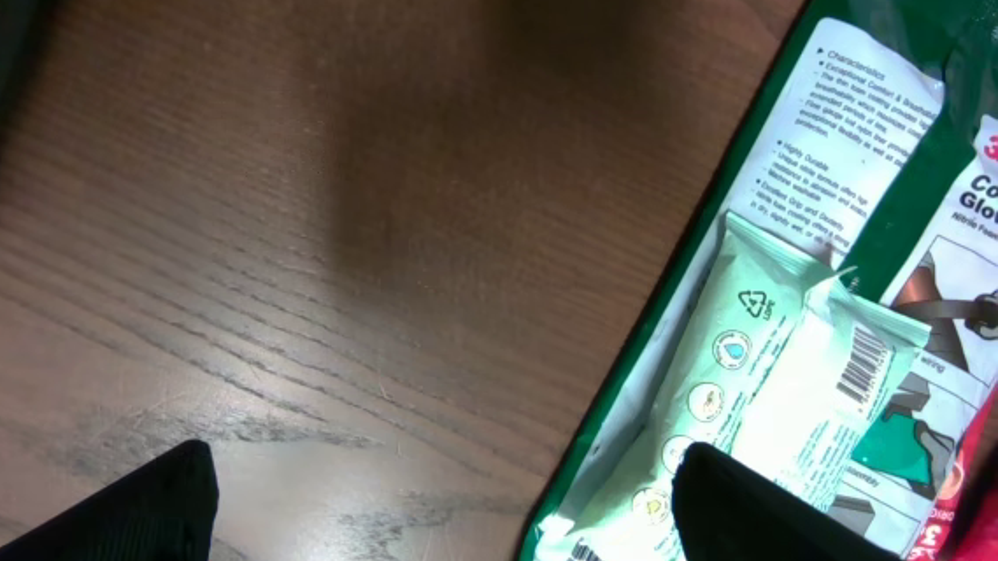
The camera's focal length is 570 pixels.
the small packet at column 793, row 356 left/right of gripper - Right.
fingers to the small packet at column 793, row 356 forward along the gripper's axis - 0.084 m.
